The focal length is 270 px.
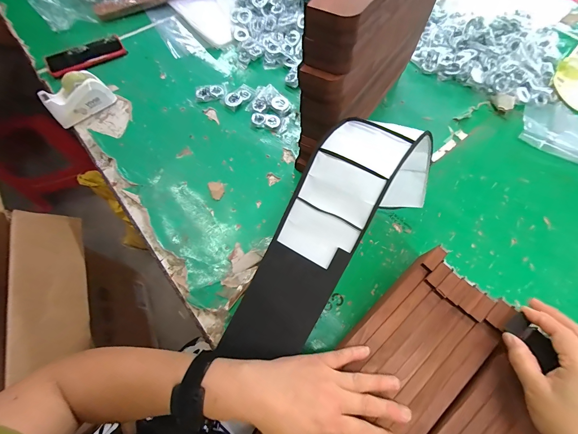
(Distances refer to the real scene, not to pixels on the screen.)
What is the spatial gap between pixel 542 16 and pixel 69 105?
3.670 feet

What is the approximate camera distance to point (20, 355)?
48.4cm

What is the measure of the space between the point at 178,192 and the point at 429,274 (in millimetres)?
419

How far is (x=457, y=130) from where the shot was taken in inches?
21.66

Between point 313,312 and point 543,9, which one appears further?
point 543,9

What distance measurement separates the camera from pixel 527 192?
49.5 centimetres

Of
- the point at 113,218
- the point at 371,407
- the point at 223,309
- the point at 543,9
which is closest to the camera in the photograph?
the point at 371,407

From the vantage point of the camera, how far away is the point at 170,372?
12.13 inches

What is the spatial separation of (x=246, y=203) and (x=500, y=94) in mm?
578

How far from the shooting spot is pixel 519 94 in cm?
57.0

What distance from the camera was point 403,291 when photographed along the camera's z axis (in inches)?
14.11

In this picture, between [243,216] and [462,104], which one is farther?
[462,104]

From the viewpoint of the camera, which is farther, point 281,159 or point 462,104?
point 462,104

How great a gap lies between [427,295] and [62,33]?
0.979m

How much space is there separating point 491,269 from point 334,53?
40.4 centimetres

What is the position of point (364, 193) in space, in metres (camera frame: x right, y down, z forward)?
(0.086, -0.027, 0.309)

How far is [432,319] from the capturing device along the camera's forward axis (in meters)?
0.343

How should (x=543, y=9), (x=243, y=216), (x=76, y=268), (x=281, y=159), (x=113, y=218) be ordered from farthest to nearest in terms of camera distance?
(x=113, y=218) → (x=543, y=9) → (x=76, y=268) → (x=281, y=159) → (x=243, y=216)

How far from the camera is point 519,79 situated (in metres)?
0.574

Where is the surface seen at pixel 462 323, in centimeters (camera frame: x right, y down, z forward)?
(21.6, 13.3, 34.0)

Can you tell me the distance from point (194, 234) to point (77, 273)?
1.038 ft

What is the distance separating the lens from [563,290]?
42.1 cm

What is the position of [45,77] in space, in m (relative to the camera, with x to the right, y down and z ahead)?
(-0.555, -0.318, 0.621)
